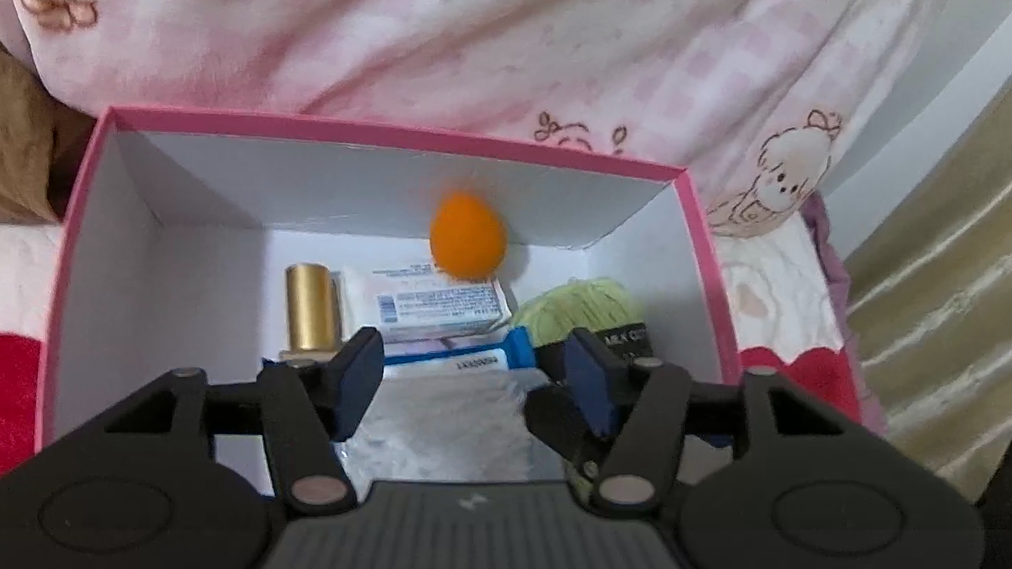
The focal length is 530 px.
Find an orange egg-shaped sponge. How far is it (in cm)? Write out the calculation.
Location: (468, 237)
Edge pixels: (451, 277), (485, 200)
Span in pixels = √((485 - 451)² + (277 - 200)²) = 84 px
Physical span ≈ 4.6 cm
Depth = focal length · physical span / span in pixels = 530 · 4.6 / 84 = 29.0 cm
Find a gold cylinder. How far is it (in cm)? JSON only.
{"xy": [310, 307], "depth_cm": 26.4}
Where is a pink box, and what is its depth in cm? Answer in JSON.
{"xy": [74, 233], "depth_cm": 16.2}
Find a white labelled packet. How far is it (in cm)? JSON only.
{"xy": [426, 307], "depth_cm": 28.2}
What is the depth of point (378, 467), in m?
0.192
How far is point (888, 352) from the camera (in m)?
0.658
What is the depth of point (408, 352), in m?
0.274
